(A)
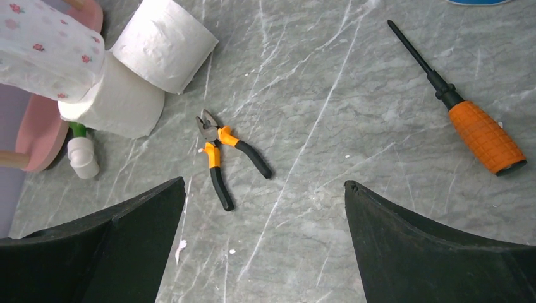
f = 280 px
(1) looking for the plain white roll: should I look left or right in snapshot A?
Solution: Left.
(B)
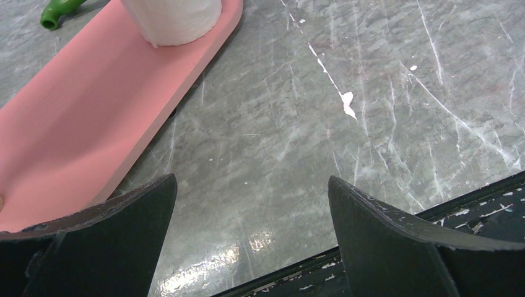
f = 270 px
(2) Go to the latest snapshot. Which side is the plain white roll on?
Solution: Left.
